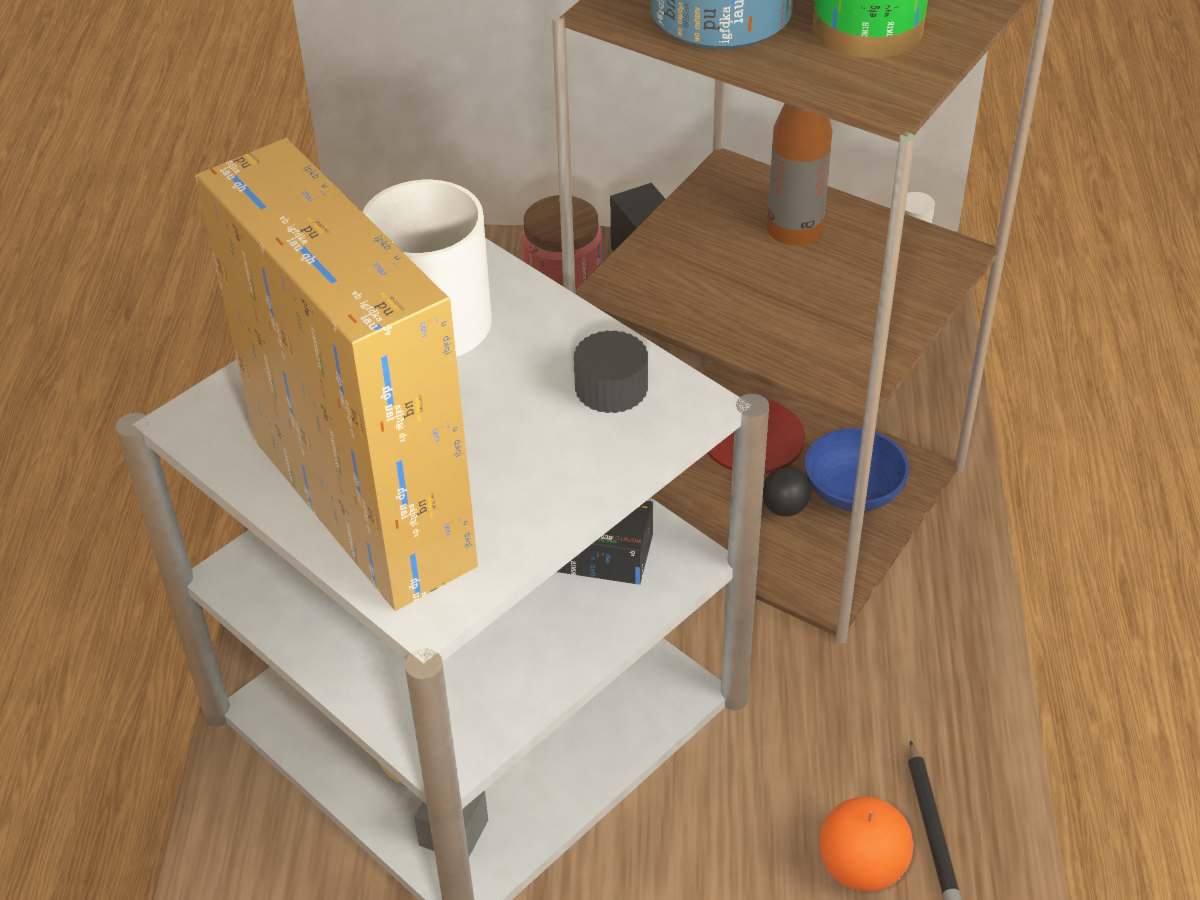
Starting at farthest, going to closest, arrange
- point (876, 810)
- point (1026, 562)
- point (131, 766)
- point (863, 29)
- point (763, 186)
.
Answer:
1. point (1026, 562)
2. point (131, 766)
3. point (763, 186)
4. point (876, 810)
5. point (863, 29)

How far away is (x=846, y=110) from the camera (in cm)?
103.7

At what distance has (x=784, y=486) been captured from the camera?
55.49 inches

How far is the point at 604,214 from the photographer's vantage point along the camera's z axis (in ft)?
5.904

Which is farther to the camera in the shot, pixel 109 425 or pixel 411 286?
pixel 109 425

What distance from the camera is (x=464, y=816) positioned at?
3.922ft

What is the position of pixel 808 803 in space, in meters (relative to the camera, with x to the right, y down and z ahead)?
(0.149, 0.253, 1.253)

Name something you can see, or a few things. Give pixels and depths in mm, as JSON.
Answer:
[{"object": "ball", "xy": [786, 492], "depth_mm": 1409}, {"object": "box", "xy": [344, 368], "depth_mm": 866}]

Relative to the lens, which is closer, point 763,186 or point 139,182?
point 763,186

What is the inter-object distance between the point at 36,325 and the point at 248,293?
1.942 metres

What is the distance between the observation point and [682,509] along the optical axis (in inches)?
56.86

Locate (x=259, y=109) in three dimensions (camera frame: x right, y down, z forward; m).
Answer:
(-0.613, -0.613, 3.156)

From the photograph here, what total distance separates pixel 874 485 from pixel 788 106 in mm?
357

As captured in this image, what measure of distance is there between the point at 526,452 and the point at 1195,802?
136.3 centimetres

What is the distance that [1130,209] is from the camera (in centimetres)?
291.3

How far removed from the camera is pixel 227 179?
93.0 cm

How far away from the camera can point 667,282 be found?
1288 mm

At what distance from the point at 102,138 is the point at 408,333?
2430 millimetres
